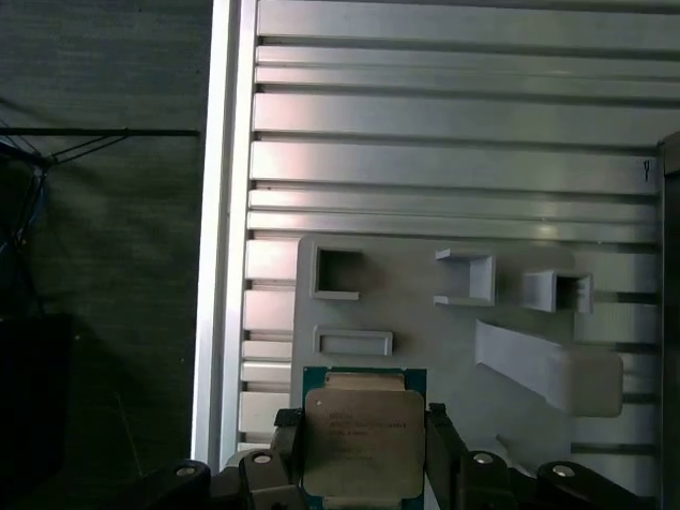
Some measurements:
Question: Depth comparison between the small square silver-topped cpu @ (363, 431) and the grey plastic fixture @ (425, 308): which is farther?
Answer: The grey plastic fixture.

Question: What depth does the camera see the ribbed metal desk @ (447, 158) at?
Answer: 343 millimetres.

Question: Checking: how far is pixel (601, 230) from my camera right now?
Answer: 340 millimetres.

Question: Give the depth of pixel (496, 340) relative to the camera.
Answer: 294 millimetres.

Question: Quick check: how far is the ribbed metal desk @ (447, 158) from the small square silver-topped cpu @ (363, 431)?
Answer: 252 millimetres.

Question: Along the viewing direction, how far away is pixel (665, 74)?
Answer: 348 millimetres.

